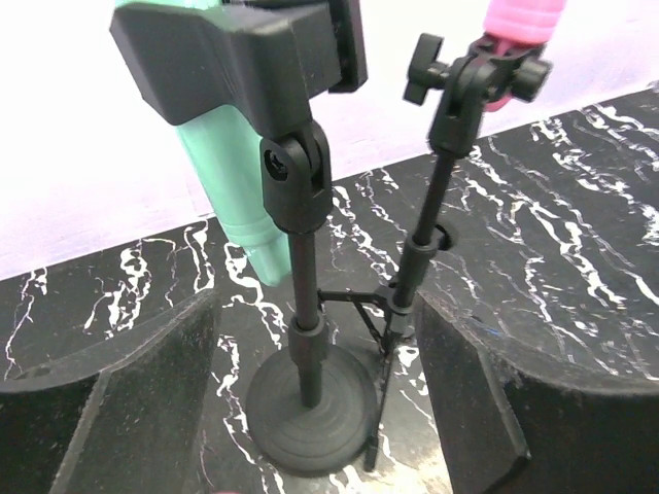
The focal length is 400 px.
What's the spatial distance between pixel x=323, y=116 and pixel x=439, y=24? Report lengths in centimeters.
15.4 cm.

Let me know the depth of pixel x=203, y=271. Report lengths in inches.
16.8 in.

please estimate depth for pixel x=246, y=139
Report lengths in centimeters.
14.6 cm.

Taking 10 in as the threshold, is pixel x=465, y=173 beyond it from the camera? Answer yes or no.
Yes.

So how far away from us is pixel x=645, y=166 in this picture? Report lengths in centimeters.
53.3 cm.

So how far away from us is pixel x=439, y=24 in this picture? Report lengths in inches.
16.7 in.

